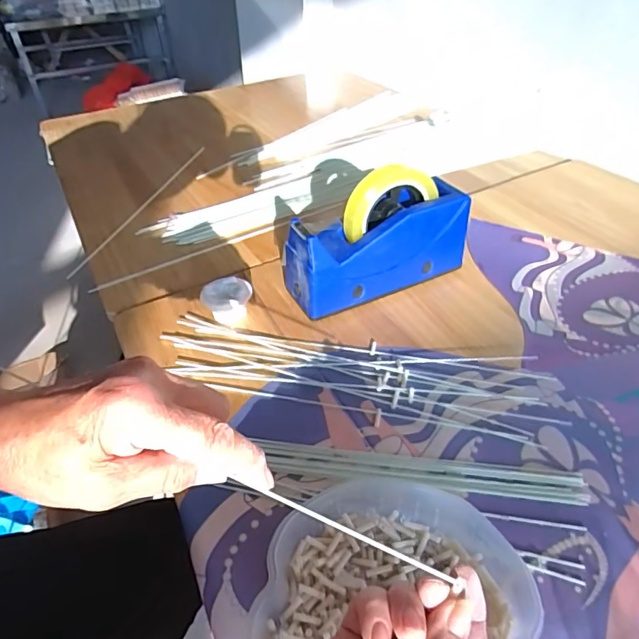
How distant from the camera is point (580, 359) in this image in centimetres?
45.6

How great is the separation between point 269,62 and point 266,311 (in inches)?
49.06

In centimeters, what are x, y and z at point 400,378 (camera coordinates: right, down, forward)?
(7.5, 5.5, 43.8)

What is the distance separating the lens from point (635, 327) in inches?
19.15

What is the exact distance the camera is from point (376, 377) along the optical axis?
0.440m

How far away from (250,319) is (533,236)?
15.17 inches

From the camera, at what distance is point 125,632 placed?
40.3cm

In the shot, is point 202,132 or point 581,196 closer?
point 581,196

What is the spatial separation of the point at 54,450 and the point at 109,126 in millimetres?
992

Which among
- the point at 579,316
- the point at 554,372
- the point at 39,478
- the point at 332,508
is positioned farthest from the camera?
the point at 579,316

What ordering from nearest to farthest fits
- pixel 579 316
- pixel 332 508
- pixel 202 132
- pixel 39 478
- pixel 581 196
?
pixel 39 478
pixel 332 508
pixel 579 316
pixel 581 196
pixel 202 132

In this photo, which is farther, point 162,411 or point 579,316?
point 579,316

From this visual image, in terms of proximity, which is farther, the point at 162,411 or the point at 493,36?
the point at 493,36

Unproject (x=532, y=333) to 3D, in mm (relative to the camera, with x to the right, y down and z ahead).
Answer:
(222, 15, 488)

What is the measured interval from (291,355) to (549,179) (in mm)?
535

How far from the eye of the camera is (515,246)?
602mm

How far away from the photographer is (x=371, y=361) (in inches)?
18.01

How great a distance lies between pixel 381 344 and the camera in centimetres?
47.9

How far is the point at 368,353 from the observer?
18.44 inches

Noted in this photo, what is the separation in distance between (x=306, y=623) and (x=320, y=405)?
176 millimetres

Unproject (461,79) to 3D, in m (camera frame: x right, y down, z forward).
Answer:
(0.282, -0.475, 0.928)

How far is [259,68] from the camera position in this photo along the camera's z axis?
59.65 inches

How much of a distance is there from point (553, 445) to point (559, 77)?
70.0 cm
